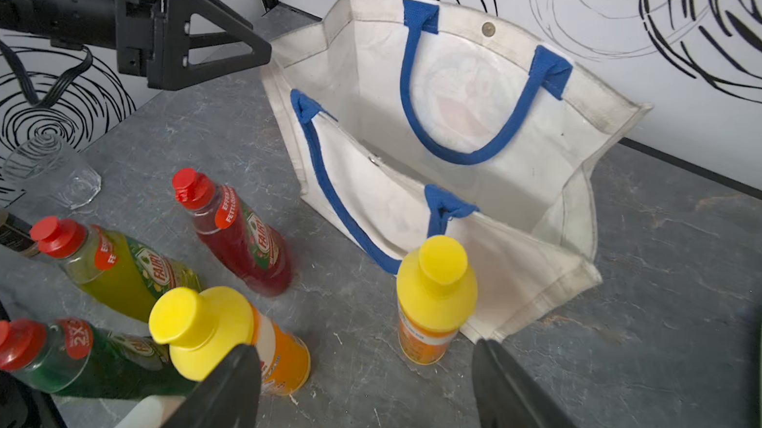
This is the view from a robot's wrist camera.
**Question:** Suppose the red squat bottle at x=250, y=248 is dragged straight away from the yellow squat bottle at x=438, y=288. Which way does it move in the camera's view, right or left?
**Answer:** left

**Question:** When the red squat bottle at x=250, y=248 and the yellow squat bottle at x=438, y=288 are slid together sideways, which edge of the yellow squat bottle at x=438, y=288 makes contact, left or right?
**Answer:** left

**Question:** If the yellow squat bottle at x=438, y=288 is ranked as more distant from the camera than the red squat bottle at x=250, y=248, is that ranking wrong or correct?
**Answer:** wrong

